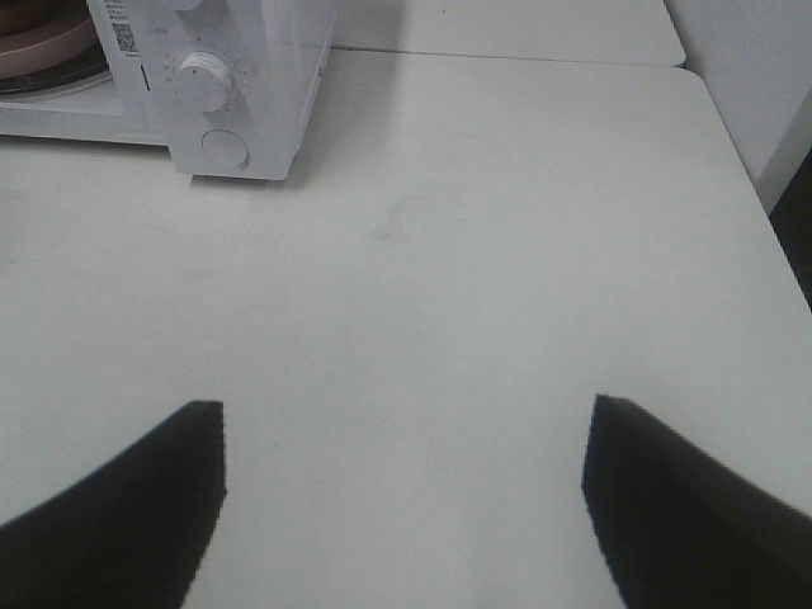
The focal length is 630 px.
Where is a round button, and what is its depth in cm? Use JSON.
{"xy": [223, 146], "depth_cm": 49.9}
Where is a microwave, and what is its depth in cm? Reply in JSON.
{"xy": [212, 81], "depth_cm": 43.9}
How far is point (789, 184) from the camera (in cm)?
55.4
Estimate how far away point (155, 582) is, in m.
0.090
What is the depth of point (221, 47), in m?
0.436
